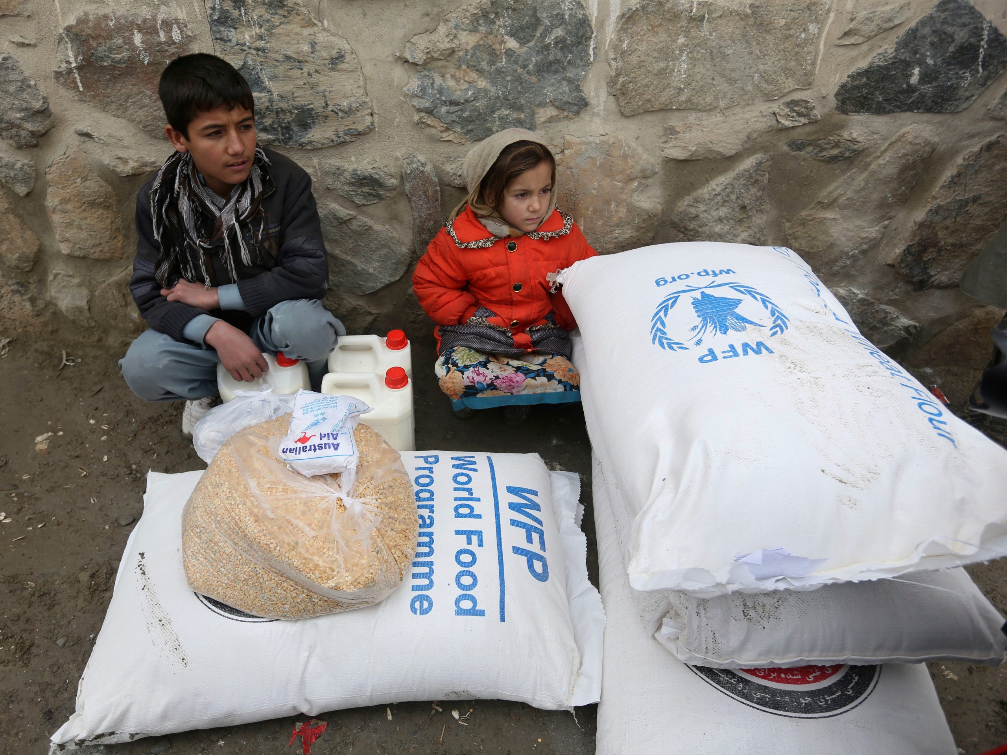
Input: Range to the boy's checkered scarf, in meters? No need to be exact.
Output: 1.5 m
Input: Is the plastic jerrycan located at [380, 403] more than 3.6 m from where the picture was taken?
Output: no
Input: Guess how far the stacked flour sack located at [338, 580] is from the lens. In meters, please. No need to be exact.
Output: 1.2 m
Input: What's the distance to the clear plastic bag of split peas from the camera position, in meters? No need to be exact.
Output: 1.2 m
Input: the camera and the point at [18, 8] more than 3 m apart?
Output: no
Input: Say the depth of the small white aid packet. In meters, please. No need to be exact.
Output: 1.2 m
